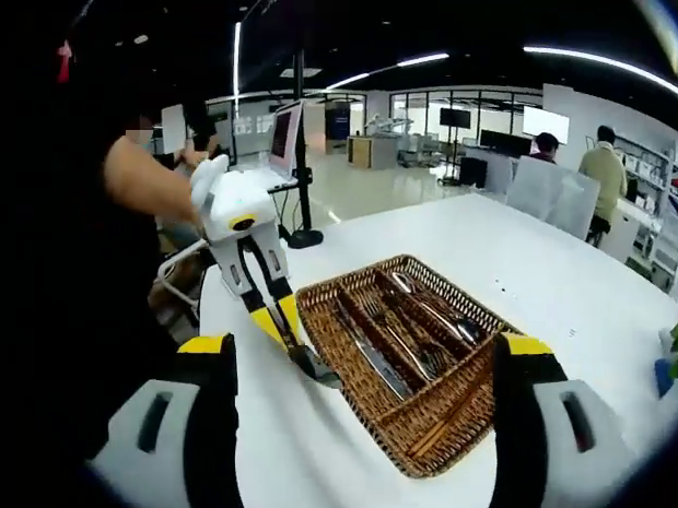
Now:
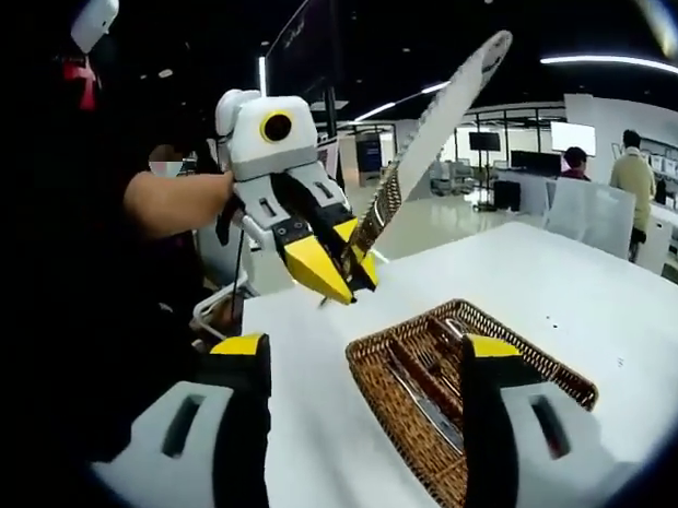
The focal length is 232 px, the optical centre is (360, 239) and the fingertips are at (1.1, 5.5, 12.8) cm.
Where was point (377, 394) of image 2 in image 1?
[323, 340]
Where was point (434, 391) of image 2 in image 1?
[378, 339]
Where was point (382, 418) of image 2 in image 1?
[327, 361]
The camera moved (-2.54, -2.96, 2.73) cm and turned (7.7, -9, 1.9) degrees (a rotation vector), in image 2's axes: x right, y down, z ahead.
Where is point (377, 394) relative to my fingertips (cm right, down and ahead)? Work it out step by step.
Match in image 1: (323, 340)
Lens distortion: too large to triangulate
Estimated depth ≈ 29.7 cm
Right of the camera ≈ 2.6 cm
Down from the camera ≈ 23.9 cm
From the fingertips = (right, down, depth) − fingertips = (2.6, 23.9, 29.7) − (1.1, 5.5, 12.8) = (1.5, 18.4, 16.9) cm
Is that point where the fingertips would close? no
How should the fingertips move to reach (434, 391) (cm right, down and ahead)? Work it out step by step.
Match in image 1: (378, 339)
Lens distortion: too large to triangulate
Estimated depth ≈ 26.5 cm
Right of the camera ≈ 10.5 cm
Down from the camera ≈ 21.6 cm
From the fingertips = (right, down, depth) − fingertips = (10.5, 21.6, 26.5) − (1.1, 5.5, 12.8) = (9.4, 16.1, 13.7) cm
Is that point where the fingertips would close? no
